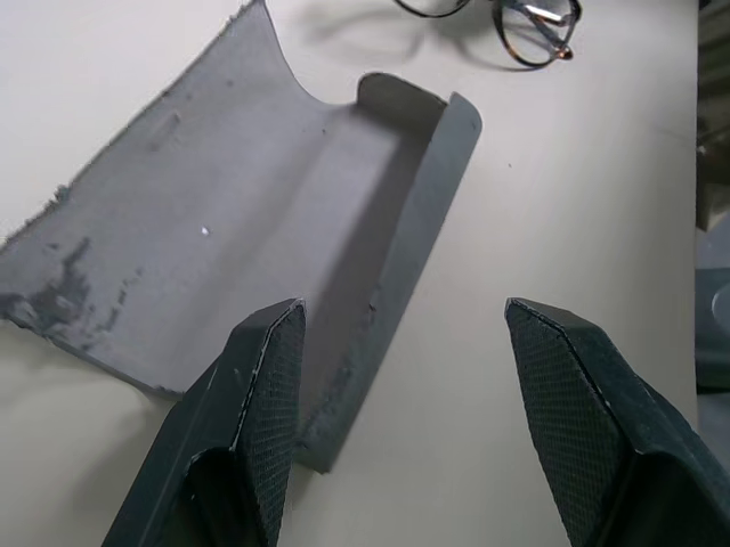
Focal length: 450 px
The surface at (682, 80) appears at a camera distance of 0.259 m.
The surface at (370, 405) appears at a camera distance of 0.149 m.
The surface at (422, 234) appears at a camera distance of 0.164 m.
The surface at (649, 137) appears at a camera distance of 0.234 m.
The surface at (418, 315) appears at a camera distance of 0.171 m.
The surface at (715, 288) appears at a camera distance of 0.350 m.
